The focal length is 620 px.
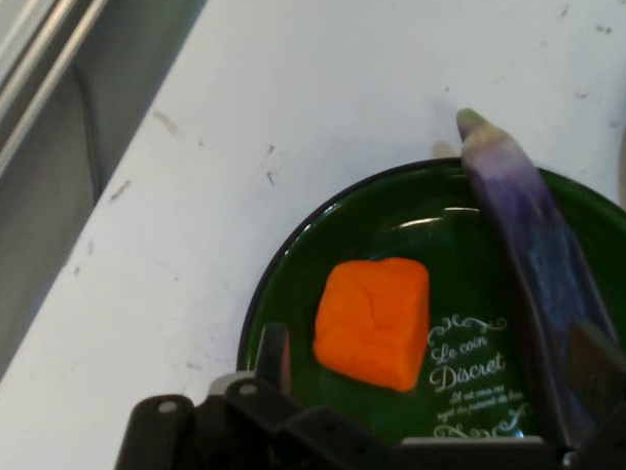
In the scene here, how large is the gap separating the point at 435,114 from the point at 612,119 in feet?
0.326

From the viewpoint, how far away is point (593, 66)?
37.5 cm

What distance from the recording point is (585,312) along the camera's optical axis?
0.280 m

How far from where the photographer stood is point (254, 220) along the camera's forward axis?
37.3 cm

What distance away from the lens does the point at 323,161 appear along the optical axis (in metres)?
0.380

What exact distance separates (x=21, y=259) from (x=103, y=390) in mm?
318

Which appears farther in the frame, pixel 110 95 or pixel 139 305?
pixel 110 95

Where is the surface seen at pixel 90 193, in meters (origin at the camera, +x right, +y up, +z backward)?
(-0.248, 0.046, -0.698)

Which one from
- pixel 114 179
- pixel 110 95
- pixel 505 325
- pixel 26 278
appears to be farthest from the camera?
pixel 110 95

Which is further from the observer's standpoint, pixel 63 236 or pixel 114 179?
pixel 63 236

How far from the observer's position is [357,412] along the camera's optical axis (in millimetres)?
325

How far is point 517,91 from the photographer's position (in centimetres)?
37.7

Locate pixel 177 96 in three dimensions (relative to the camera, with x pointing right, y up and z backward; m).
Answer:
(-0.089, 0.092, -0.411)

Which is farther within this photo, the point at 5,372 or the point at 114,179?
the point at 114,179

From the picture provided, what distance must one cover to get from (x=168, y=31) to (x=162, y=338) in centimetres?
44.1

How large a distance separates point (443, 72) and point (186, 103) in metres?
0.166

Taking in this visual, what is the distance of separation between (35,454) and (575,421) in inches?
10.97

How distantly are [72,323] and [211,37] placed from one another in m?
0.208

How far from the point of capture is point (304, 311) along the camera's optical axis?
33.8cm

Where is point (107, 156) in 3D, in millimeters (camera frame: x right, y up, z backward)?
(-231, 88, -701)

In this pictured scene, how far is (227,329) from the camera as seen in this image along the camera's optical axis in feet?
1.157

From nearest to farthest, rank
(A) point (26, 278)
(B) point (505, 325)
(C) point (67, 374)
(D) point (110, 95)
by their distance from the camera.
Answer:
(B) point (505, 325)
(C) point (67, 374)
(A) point (26, 278)
(D) point (110, 95)

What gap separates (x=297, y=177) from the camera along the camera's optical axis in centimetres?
37.8
